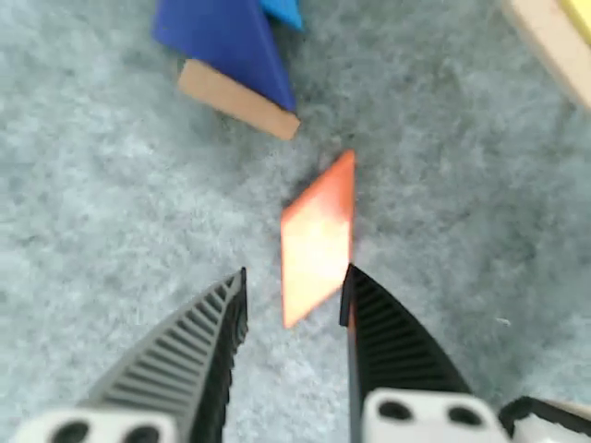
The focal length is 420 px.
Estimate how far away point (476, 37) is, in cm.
13.4
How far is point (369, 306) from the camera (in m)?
0.11
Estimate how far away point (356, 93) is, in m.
0.14
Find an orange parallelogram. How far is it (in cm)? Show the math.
Position in the image: (319, 238)
Edges: (281, 239), (353, 239)
Apparent size = 353 − 281 = 72 px
Real size ≈ 2.6 cm
Depth = focal length × real size ÷ apparent size = 420 × 2.6 ÷ 72 = 15.2 cm
